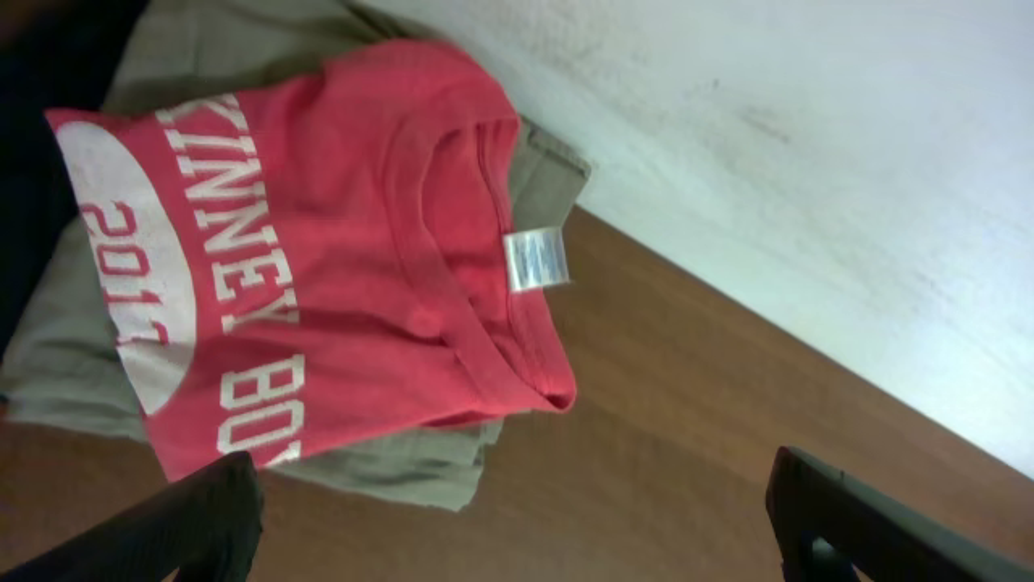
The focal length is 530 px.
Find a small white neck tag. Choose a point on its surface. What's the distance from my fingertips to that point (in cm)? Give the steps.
Where the fingertips would meet: at (513, 478), depth ~ 9.5 cm
Small white neck tag: at (537, 259), depth ~ 31.2 cm
Forward = object depth - fingertip depth = 31.2 - 9.5 = 21.7 cm
Right of the fingertips ~ 1.2 cm
Down from the fingertips ~ -5.3 cm
Total distance = sqrt(forward**2 + right**2 + down**2) = sqrt(21.7**2 + 1.2**2 + (-5.3)**2) = 22.4 cm
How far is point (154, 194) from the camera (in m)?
0.260
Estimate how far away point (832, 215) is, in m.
0.357
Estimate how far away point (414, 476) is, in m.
0.324
